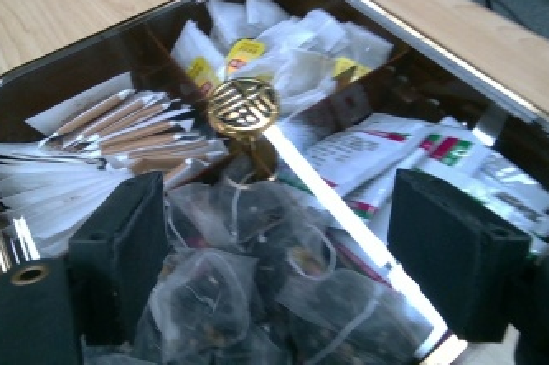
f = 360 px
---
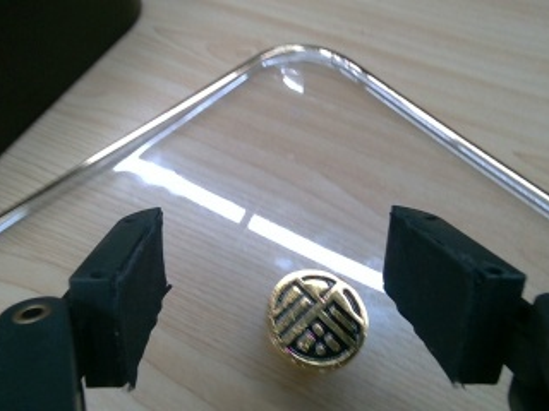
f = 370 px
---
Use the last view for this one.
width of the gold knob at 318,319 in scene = 3.3 centimetres
